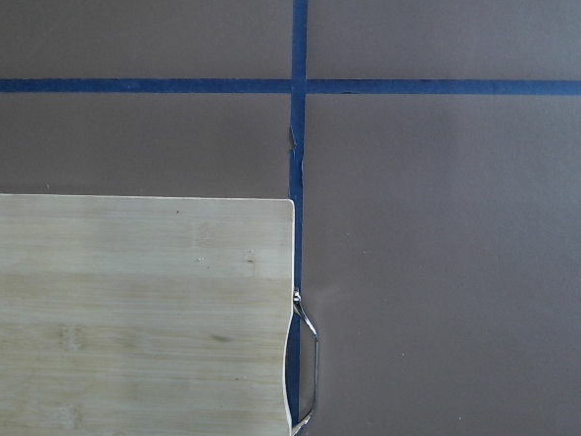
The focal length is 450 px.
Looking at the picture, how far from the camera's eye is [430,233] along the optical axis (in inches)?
12.82

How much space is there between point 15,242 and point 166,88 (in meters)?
0.155

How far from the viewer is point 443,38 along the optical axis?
31.8 cm

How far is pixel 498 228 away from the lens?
32.3cm

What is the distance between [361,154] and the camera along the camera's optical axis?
1.067 feet

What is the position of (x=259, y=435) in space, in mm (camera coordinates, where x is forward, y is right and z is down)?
(325, -22, 156)

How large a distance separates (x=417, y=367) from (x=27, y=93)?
0.351 meters

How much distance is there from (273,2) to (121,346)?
0.269m

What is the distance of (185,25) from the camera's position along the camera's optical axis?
327 mm

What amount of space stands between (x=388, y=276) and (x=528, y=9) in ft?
0.697

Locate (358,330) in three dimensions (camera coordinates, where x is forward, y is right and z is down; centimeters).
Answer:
(33.1, 4.9, 8.2)

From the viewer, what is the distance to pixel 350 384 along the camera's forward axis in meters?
0.332

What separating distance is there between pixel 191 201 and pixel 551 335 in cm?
27.5

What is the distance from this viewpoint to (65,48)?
33.2cm

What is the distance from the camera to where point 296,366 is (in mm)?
332

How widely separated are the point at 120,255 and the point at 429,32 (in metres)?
0.270

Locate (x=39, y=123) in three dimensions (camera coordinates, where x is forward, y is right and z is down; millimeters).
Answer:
(336, -185, -70)

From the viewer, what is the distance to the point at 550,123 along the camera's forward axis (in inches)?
12.51
